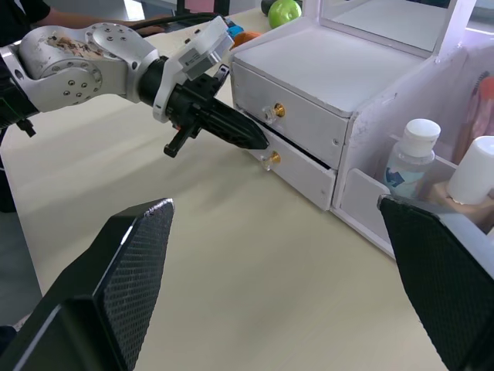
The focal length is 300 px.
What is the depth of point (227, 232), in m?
0.297
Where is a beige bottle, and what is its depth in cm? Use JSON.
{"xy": [465, 193], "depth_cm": 21.1}
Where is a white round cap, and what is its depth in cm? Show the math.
Position in the image: (422, 131)
Edge pixels: (412, 156), (426, 119)
Size in pixels = √((426 - 412)² + (156 - 119)²) = 40 px
Real size ≈ 3.0 cm
Distance from the camera = focal length · real size / size in pixels = 300 · 3.0 / 40 = 22.5 cm
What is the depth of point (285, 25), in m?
0.351
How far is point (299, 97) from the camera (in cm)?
25.7
